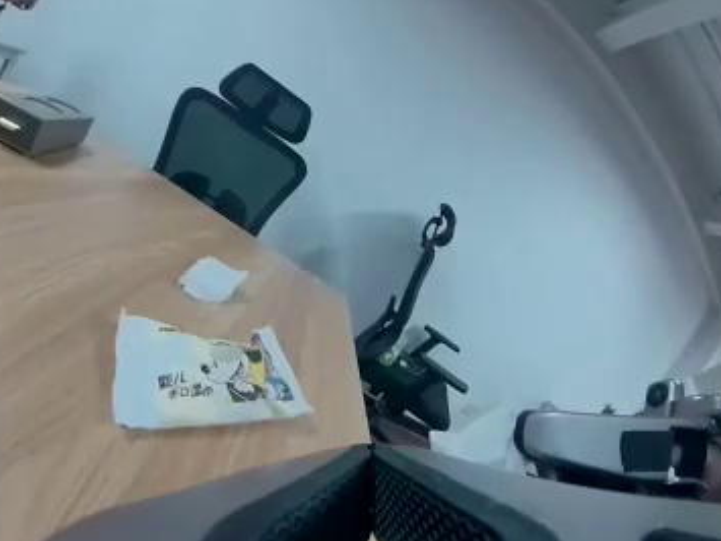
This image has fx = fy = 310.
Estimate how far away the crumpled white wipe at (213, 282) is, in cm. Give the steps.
True size ≈ 7.5 cm
Opposite edges: (185, 270), (234, 291)
Apparent size = √((234 − 185)² + (291 − 270)²) = 53 px
Distance = focal length × true size ÷ apparent size = 310 × 7.5 ÷ 53 = 43.9 cm
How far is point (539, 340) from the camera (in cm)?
194.3
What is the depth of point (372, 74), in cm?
132.4
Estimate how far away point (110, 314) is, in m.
0.25
